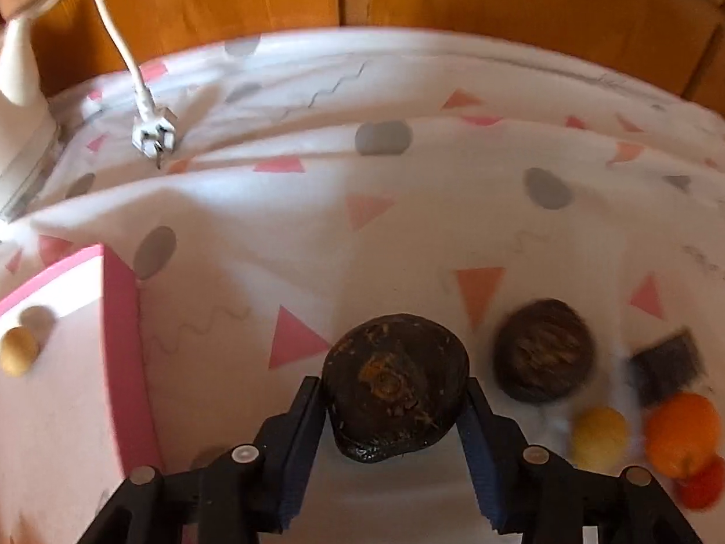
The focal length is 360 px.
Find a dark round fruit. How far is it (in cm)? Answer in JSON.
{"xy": [393, 379], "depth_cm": 9.8}
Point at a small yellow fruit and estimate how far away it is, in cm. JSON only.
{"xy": [599, 431], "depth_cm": 11.1}
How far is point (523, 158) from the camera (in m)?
0.19
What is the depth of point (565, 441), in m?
0.13
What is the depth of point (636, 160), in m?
0.19
